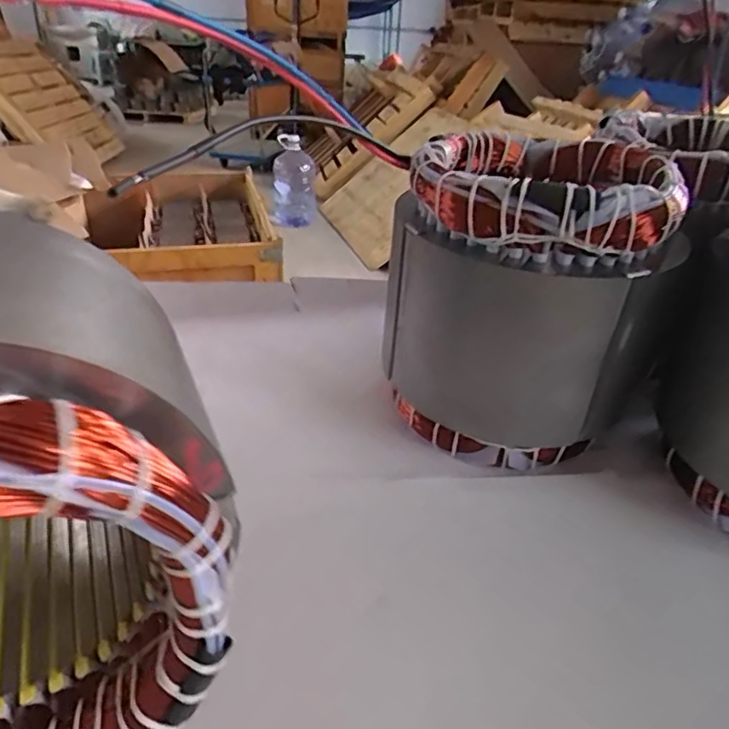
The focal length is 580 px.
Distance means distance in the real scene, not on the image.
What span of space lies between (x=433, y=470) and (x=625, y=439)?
12.0 cm

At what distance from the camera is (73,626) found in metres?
0.198

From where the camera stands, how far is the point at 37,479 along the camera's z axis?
4.69 inches

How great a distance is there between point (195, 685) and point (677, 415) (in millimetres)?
278

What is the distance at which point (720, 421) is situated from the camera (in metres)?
0.307

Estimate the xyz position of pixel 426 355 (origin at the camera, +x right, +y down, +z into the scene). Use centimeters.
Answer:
(3.4, -0.5, 32.0)

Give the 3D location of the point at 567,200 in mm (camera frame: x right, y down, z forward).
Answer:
(90, -72, 256)

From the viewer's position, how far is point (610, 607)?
0.932ft

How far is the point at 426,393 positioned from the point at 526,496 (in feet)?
0.262

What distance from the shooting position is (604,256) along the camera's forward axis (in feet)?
0.886

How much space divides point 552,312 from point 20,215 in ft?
0.732

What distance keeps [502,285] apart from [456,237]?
3.6 centimetres

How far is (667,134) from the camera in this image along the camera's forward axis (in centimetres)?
44.3

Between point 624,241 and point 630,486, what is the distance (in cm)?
14.4

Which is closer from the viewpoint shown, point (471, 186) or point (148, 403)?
point (148, 403)

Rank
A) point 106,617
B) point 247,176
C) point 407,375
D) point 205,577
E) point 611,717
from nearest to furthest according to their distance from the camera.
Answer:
point 205,577 < point 106,617 < point 611,717 < point 407,375 < point 247,176

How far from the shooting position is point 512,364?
0.294m

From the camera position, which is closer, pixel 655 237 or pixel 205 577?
pixel 205 577

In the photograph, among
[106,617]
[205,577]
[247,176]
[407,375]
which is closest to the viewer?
[205,577]

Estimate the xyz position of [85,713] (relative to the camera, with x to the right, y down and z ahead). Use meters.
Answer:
(-0.088, 0.110, 0.183)

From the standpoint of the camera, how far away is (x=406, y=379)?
339 millimetres

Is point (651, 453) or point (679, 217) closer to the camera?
point (679, 217)

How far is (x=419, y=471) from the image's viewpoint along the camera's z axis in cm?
33.8
